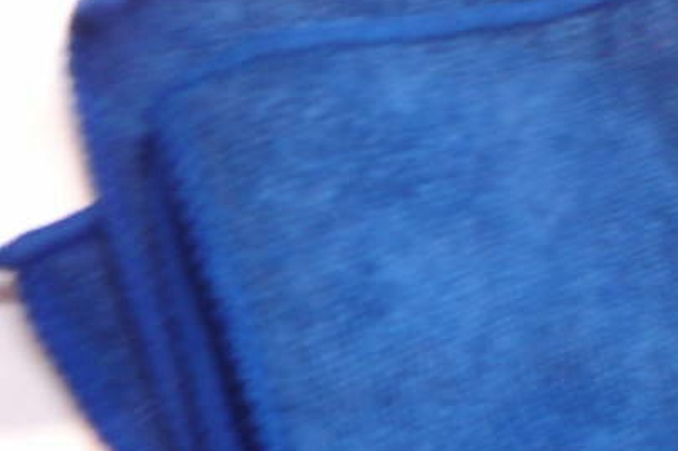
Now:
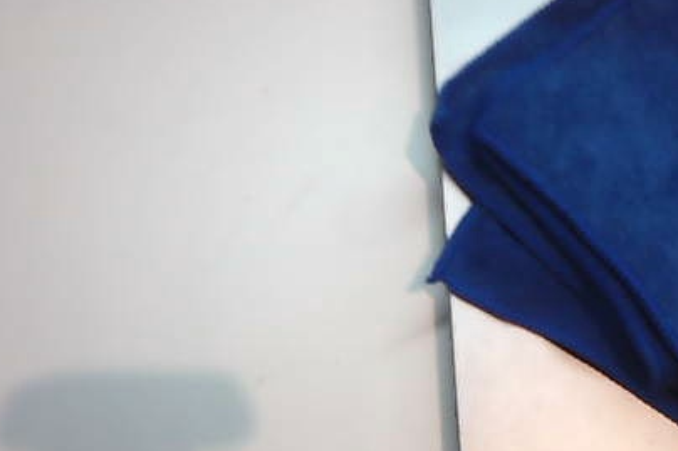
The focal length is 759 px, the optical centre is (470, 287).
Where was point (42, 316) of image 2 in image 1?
out of view
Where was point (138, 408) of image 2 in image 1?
out of view
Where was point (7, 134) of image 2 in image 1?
out of view
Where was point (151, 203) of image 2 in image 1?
out of view
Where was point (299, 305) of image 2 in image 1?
out of view
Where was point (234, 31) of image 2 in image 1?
out of view
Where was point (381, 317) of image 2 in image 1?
out of view
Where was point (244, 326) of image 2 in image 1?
out of view
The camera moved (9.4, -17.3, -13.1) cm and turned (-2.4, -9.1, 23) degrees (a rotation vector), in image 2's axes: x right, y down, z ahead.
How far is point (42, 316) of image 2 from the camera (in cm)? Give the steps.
Same point in image 1: out of view, so can't triangulate
Estimated depth ≈ 30.5 cm
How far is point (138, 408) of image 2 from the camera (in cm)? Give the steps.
Same point in image 1: out of view, so can't triangulate
Estimated depth ≈ 30.0 cm
